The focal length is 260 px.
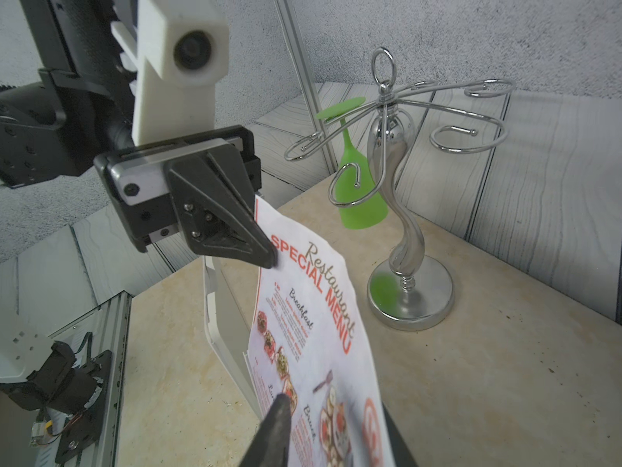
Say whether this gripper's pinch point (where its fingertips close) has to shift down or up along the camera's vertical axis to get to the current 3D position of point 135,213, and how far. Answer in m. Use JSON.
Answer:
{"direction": "up", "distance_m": 0.066}

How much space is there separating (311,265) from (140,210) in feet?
0.381

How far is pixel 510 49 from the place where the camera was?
12.35 inches

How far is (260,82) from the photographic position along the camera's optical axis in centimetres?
71.1

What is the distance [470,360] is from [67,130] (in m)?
0.478

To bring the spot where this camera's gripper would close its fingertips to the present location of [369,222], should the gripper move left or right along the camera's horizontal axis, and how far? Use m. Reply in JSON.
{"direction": "right", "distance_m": 0.089}

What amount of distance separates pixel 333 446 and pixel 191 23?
16.7cm

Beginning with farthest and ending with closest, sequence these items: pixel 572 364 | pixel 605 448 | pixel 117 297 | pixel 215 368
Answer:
pixel 117 297 → pixel 215 368 → pixel 572 364 → pixel 605 448

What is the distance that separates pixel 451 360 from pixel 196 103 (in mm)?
404

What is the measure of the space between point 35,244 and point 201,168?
0.751 meters

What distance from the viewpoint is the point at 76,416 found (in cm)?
49.8

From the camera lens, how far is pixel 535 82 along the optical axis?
0.994 feet

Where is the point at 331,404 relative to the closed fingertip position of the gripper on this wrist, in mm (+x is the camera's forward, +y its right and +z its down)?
(8, 1, 7)

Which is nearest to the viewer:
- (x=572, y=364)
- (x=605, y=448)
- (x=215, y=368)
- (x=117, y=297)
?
(x=605, y=448)

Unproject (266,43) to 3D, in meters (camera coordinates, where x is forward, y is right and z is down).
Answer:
(0.684, -0.105, -0.438)

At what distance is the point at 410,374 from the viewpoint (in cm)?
35.5

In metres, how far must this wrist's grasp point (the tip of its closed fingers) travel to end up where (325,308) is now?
0.031

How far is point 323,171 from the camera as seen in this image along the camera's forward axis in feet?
2.890

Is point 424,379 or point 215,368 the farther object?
point 215,368

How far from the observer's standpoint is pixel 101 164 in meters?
0.153

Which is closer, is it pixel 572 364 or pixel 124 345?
pixel 572 364

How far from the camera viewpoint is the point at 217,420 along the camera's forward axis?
41.0 cm

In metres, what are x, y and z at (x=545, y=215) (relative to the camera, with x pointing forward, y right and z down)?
(0.348, 0.333, -0.024)

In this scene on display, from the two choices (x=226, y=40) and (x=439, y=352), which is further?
(x=439, y=352)

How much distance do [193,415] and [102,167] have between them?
428 mm

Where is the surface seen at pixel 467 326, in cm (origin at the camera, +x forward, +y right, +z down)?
(37.3, 23.9, 13.2)

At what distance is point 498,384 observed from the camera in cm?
30.8
